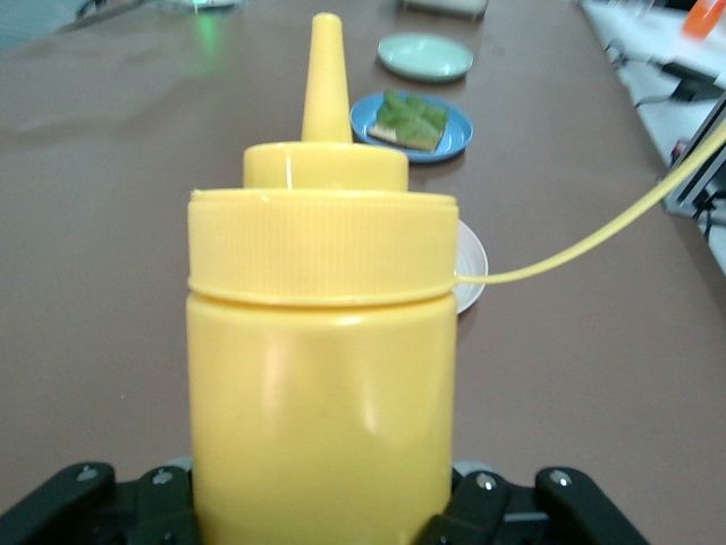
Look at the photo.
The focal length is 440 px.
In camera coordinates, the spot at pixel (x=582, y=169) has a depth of 69.3 centimeters.
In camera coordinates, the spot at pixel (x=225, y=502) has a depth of 8.8 centimeters.
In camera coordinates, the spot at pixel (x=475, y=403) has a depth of 39.6 centimeters.
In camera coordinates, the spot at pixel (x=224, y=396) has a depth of 8.3 centimeters.
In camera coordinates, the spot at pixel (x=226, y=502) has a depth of 8.7 centimeters.
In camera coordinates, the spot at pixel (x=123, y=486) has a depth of 10.6 centimeters.
